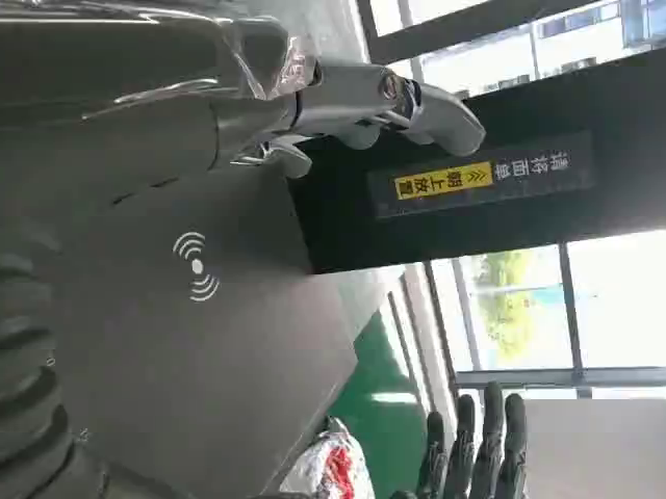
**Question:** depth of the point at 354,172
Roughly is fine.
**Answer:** ~46 centimeters

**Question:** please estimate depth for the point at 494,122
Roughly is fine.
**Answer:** ~38 centimeters

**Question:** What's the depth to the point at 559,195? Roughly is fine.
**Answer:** ~37 centimeters

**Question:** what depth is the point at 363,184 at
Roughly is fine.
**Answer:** ~45 centimeters

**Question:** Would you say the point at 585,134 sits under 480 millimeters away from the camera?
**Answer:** Yes

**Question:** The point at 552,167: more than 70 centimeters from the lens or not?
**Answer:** No

